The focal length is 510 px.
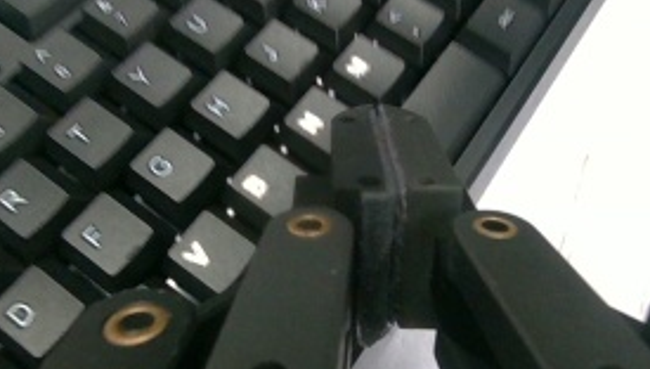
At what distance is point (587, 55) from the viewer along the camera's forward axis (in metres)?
0.149

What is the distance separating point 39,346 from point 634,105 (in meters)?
0.157

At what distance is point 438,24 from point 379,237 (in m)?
0.067

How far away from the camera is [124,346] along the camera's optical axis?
0.198 feet

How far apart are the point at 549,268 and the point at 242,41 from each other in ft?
0.296

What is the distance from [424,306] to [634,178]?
8.1cm

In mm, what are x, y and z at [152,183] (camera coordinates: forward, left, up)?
(107, 36, 0)

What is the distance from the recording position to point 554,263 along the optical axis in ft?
0.228

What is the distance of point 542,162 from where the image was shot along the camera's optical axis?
13.4cm

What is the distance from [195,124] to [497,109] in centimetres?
7.2

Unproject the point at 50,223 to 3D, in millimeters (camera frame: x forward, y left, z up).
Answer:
(105, 56, -8)

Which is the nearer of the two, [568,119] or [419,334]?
[419,334]

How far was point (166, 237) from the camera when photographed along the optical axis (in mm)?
106

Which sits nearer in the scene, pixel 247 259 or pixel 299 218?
pixel 299 218

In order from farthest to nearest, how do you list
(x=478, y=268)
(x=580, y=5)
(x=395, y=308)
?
(x=580, y=5)
(x=395, y=308)
(x=478, y=268)

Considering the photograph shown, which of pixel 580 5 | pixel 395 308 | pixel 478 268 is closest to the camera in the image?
pixel 478 268

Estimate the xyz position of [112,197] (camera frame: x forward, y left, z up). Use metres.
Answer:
(0.107, 0.044, -0.003)

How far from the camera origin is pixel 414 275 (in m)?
0.088

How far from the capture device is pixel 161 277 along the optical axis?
4.17 inches

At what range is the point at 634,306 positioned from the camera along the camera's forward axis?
118mm

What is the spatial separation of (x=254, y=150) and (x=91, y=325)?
0.197 ft

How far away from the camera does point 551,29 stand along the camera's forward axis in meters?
0.135

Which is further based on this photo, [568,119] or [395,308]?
[568,119]
